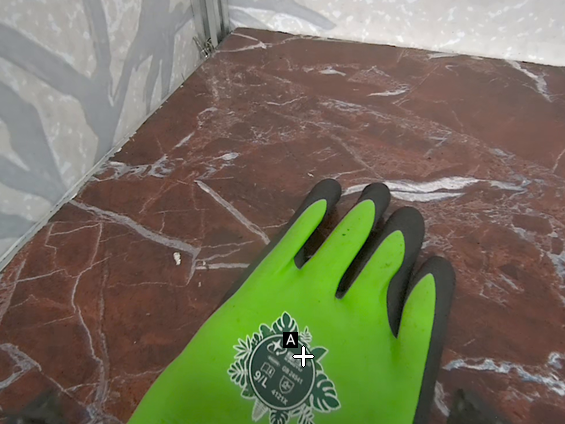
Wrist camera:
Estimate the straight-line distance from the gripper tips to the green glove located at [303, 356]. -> 3.2 inches.
